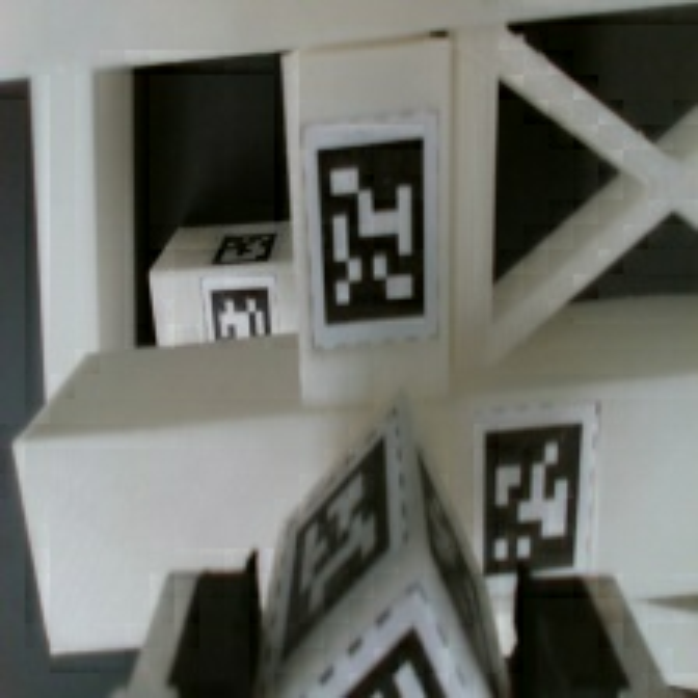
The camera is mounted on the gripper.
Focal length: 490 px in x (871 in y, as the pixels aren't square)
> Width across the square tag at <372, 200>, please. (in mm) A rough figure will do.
24 millimetres.
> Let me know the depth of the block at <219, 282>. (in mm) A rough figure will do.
160 millimetres.
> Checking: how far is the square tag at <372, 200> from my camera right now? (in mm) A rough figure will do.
92 millimetres.
